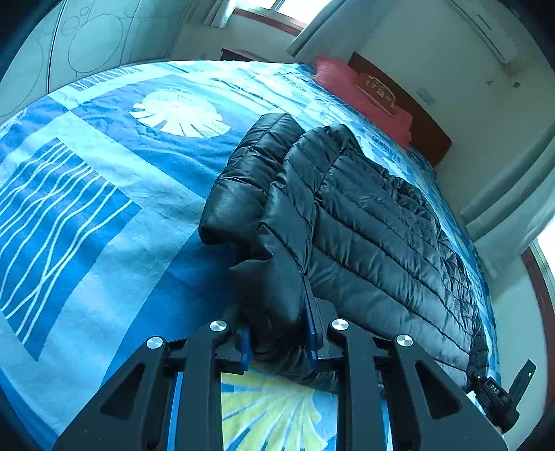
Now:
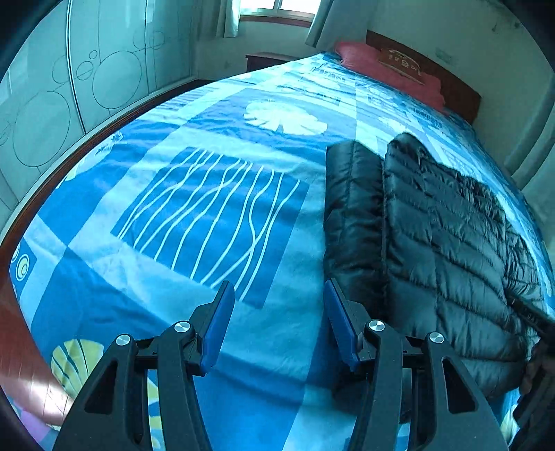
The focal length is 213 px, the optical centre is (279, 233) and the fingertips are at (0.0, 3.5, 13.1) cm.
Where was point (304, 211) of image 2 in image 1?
[109, 249]
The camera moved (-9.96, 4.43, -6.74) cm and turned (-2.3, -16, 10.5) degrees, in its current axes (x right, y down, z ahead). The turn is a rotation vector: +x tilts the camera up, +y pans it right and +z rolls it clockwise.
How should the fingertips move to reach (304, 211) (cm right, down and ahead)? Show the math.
In image 1: (109, 249)
Lens distortion: too large to triangulate
Depth by eye ≈ 20.3 cm
Right of the camera = (x − centre x) × depth ÷ focal length = (304 − 279) × 20.3 ÷ 213 = 2.4 cm
Down from the camera = (y − centre y) × depth ÷ focal length = (211 − 233) × 20.3 ÷ 213 = -2.1 cm
From the fingertips = (right, down, depth) − fingertips = (2.4, -2.1, 20.3) − (0.0, 3.5, 13.1) = (2.4, -5.6, 7.2) cm
Between the fingers? no
